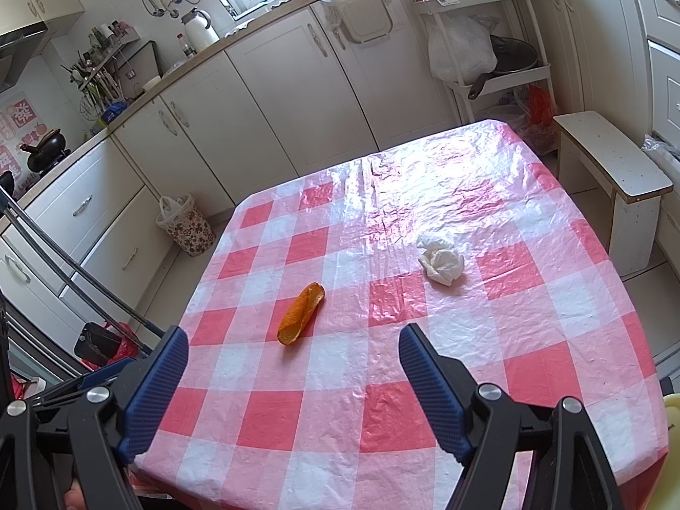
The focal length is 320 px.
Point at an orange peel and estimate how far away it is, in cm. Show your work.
Position in the image: (300, 313)
Opposite edges: (281, 343), (319, 284)
Apparent span = sqrt((319 - 281)^2 + (343 - 284)^2) = 70 px
Real span: about 7.2 cm
Depth = focal length * real span / apparent span = 320 * 7.2 / 70 = 32.9 cm
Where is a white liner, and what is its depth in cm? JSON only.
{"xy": [177, 209], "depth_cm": 139.1}
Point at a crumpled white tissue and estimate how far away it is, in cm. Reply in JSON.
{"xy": [441, 260], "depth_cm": 26.1}
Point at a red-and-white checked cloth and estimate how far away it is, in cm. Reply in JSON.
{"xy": [550, 366], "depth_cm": 15.4}
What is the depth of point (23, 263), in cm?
83.8
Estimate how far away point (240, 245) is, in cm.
48.6
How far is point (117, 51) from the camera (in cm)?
136.8
